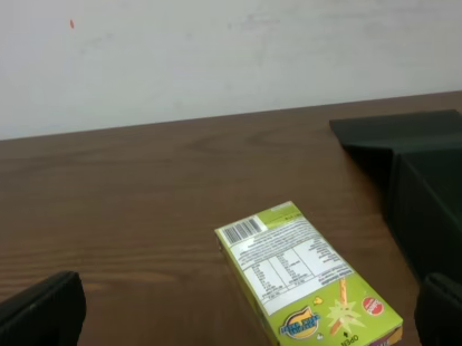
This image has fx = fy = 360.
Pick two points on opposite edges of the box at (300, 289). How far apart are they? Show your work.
Physical size: about 7.7 cm
Edges: (257, 315), (345, 262)
Size in the image = sqrt((345 - 257)^2 + (315 - 262)^2) = 103 px
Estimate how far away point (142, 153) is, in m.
0.53
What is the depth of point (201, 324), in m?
0.28
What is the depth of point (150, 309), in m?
0.29
